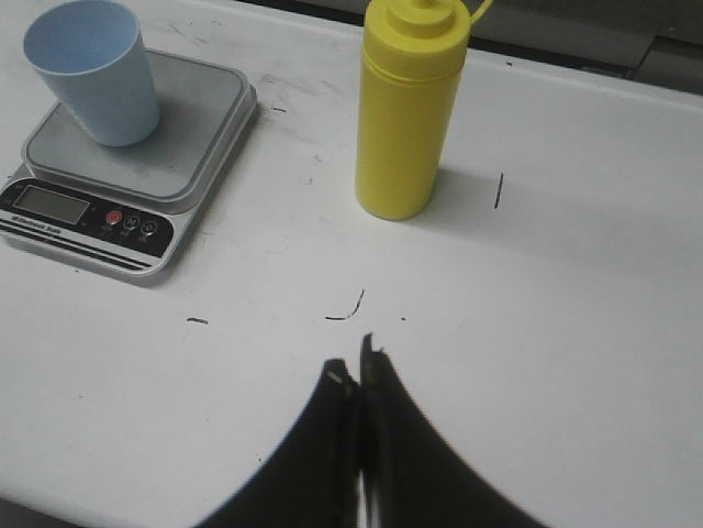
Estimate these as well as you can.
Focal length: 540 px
Find the bottle. Give the pixel, then the depth in centimeters. (406,113), 33.3 cm
Given 20 cm, is the point at (186,81) nearer the camera than that? no
Where in the image do you see the scale, and how far from the camera (in centimeters)? (166,177), 41.0 cm
Point to the cup, then give the depth in centimeters. (93,72), 34.4 cm
Where along the depth axis is the point at (479,161), counting from the camera, in centimeters? roughly 47.5 cm
